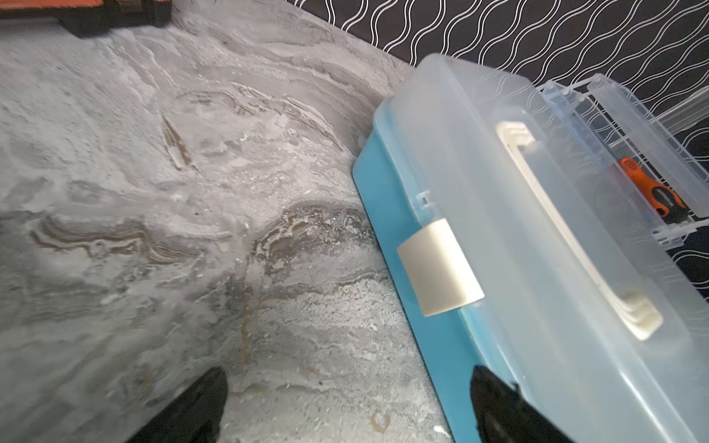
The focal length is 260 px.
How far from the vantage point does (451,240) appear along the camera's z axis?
0.522 ft

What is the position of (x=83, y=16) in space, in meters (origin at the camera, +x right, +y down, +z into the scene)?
(-0.216, -0.152, 0.192)

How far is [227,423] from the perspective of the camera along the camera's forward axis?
149 mm

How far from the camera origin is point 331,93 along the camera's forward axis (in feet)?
0.997

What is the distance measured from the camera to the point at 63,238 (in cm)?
14.8

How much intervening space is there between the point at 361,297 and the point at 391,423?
0.079 m

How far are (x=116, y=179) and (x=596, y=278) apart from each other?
0.941 feet

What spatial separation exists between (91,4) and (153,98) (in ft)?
0.257

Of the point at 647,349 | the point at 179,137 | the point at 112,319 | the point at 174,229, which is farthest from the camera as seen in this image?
the point at 179,137

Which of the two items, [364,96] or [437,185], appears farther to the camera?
[364,96]

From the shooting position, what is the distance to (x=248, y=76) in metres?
0.263

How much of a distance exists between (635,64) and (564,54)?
0.557 feet

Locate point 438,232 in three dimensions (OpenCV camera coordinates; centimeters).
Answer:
(5.1, 0.5, 15.8)

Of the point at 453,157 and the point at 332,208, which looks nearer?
the point at 453,157

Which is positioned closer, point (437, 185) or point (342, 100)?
point (437, 185)

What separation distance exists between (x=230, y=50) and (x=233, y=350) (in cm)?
27.6

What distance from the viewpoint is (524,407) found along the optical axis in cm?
7.2

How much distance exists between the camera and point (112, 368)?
0.138 meters

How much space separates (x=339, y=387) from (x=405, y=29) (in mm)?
493

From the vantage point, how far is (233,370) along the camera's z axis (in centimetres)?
15.9

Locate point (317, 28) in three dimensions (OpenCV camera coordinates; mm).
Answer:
(-56, -269, 368)

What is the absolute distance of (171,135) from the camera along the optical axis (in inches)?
7.85

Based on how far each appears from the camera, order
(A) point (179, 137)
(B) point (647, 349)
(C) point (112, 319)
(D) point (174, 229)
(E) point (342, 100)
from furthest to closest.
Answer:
(E) point (342, 100) > (A) point (179, 137) > (D) point (174, 229) > (C) point (112, 319) > (B) point (647, 349)
